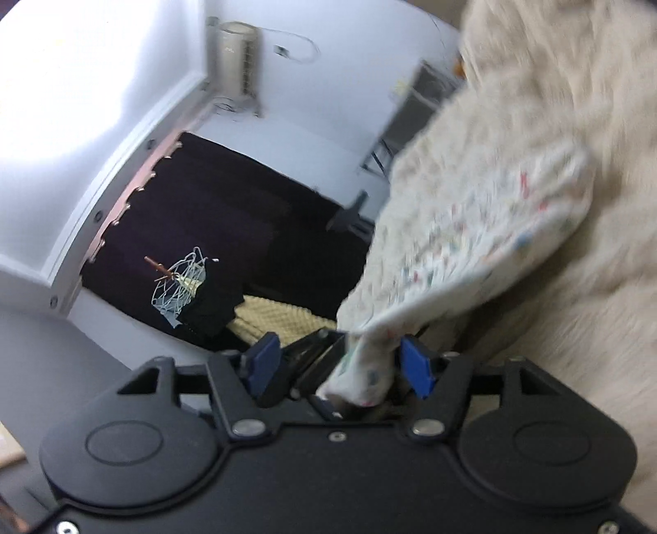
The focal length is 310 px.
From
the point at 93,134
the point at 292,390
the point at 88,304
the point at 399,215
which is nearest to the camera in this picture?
the point at 292,390

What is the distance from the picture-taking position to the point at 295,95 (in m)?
2.500

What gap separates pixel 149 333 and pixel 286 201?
163.3 cm

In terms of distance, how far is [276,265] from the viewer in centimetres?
235.4

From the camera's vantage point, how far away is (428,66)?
5.585 ft

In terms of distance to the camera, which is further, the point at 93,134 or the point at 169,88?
the point at 169,88

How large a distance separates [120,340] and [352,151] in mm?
2802

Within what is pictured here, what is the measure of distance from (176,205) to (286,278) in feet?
3.826

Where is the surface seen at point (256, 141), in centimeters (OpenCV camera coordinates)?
(-81.9, -127.3, 277.2)

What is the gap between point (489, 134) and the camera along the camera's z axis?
1.459 feet

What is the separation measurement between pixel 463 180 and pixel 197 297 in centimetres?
159.8

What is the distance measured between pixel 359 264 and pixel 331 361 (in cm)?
227.1

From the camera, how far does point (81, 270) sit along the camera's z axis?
2.000 m

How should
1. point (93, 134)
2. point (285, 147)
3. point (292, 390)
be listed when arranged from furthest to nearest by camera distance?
1. point (285, 147)
2. point (93, 134)
3. point (292, 390)

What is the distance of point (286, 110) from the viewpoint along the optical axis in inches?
107.37

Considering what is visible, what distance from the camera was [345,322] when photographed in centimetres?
116.8

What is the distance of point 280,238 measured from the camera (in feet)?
7.982

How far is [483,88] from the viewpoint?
0.506 meters

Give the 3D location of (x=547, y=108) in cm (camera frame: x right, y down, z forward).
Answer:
(32.0, -24.8, 33.7)

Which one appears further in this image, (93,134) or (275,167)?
(275,167)

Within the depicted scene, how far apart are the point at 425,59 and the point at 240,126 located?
6.436 ft

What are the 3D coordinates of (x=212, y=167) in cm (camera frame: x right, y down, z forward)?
(-115.9, -93.4, 251.3)
